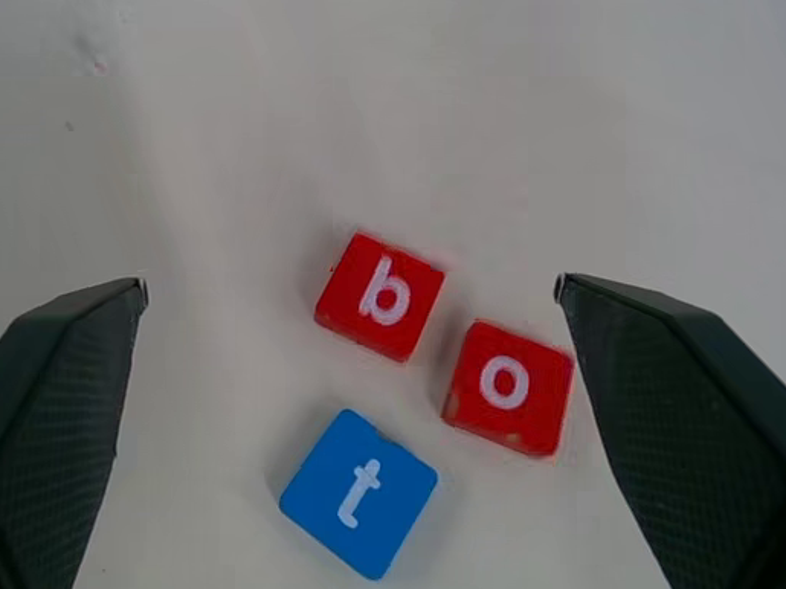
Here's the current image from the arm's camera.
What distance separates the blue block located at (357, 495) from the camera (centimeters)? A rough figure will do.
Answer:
The depth is 16 centimeters.
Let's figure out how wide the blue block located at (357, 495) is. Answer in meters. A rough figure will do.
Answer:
0.03 meters or so.
